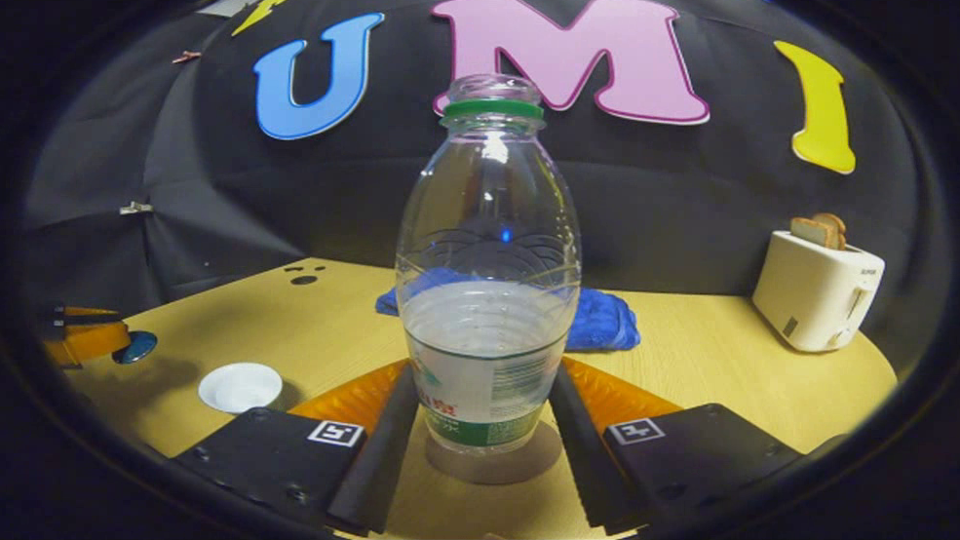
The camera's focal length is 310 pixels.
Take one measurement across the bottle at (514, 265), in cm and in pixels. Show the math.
Physical size ≈ 6.1 cm
Edge pixels: (396, 265), (580, 265)
Size in the image = 580 - 396 = 184 px
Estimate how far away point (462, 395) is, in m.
0.103
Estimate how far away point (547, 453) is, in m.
0.152
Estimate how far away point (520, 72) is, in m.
0.396
